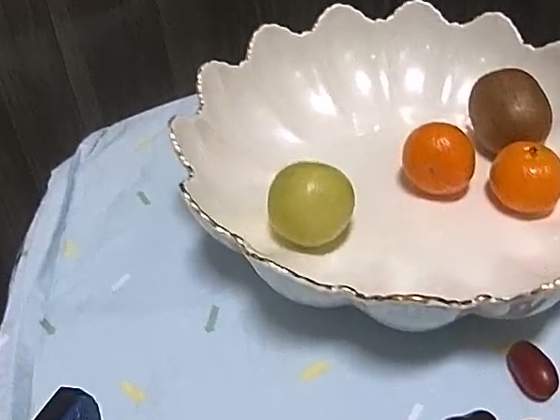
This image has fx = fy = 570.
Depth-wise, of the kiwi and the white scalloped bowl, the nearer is the kiwi.
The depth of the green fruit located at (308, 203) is three hundred three millimetres.
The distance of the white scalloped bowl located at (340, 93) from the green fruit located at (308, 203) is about one hundred forty-five millimetres.
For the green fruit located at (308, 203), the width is forty-seven millimetres.
